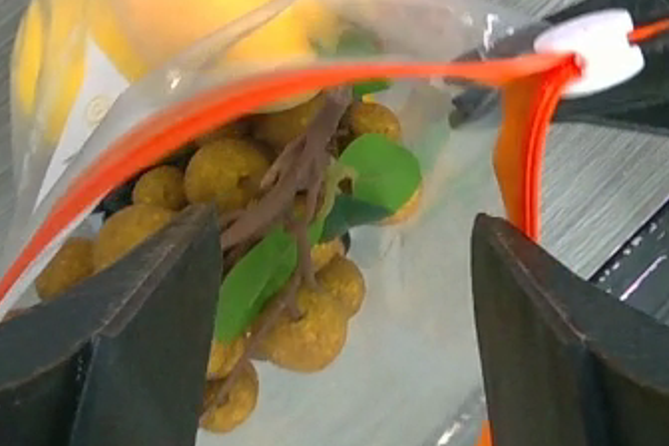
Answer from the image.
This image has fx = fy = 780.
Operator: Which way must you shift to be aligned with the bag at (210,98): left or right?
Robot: left
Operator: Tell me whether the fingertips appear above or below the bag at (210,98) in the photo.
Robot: below
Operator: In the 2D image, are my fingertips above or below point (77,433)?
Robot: above
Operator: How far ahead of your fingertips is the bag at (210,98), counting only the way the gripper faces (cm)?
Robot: 0.6
